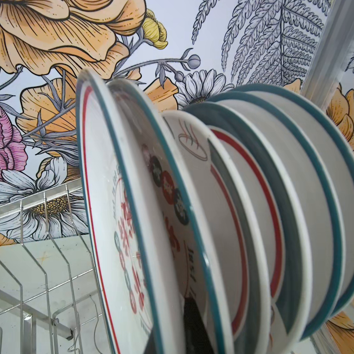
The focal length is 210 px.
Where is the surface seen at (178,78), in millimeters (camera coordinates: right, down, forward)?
(3, -154, 368)

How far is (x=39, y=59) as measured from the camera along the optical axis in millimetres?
321

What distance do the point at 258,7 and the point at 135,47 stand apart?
0.187m

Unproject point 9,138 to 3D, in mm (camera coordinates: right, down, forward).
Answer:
(-302, -64, 387)

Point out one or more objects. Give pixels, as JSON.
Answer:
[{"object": "red-character plate", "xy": [130, 238]}]

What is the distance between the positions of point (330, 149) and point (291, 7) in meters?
0.315

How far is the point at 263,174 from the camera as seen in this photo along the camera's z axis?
108mm

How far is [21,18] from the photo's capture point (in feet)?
0.954

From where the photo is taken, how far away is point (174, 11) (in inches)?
12.22

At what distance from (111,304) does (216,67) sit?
35.6 cm

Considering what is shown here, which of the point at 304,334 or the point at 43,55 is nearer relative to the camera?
the point at 304,334

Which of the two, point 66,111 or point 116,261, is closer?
point 116,261

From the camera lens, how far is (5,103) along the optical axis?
0.350 m

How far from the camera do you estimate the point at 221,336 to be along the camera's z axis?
0.063m

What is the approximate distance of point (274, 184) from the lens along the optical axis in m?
0.104

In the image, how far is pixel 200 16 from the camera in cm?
31.8

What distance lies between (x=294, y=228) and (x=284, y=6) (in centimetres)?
35.8
